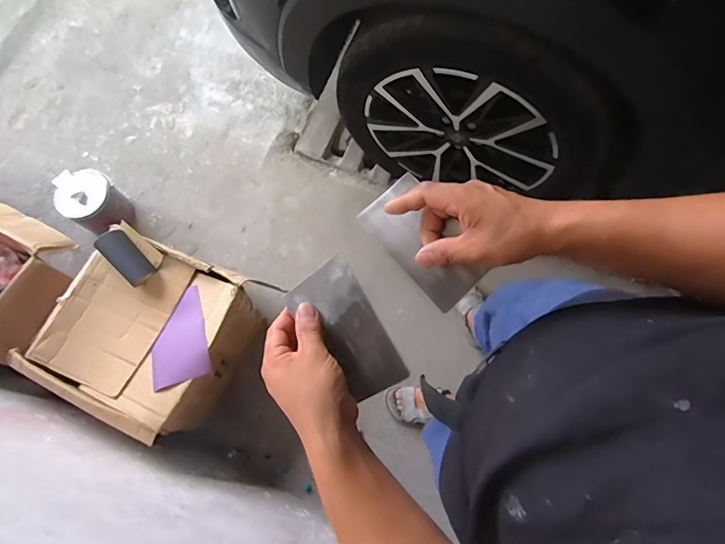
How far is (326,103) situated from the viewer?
5.136 ft

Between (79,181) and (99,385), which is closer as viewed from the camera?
(99,385)

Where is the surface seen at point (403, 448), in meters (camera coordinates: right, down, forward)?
(0.116, 0.502, 1.243)

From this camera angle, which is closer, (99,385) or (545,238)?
(545,238)

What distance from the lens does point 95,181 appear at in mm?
1351

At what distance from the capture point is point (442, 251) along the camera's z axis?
39.0 centimetres

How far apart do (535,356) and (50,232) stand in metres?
1.288

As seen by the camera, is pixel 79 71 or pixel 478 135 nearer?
pixel 478 135

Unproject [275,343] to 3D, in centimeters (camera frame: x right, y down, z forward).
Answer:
(-8.1, 6.6, 40.4)

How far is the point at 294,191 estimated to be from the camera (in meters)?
1.525

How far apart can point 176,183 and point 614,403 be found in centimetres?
155.3

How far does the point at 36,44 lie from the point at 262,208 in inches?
46.89

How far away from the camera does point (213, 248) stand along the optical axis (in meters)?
1.446

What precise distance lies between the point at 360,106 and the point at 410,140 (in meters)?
0.187

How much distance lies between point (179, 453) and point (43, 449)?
12.82 inches

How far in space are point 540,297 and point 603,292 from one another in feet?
0.288

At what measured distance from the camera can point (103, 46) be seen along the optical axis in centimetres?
171.3

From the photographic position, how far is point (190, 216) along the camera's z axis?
4.858 feet

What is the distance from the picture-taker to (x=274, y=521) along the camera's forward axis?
3.104 ft

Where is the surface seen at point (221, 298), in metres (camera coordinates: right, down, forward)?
(-0.344, 0.065, 1.065)

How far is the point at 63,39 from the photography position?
67.94 inches

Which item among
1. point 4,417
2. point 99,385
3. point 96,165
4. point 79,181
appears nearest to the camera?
point 4,417

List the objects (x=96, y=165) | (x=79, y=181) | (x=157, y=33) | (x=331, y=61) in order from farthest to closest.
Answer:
(x=157, y=33)
(x=96, y=165)
(x=79, y=181)
(x=331, y=61)
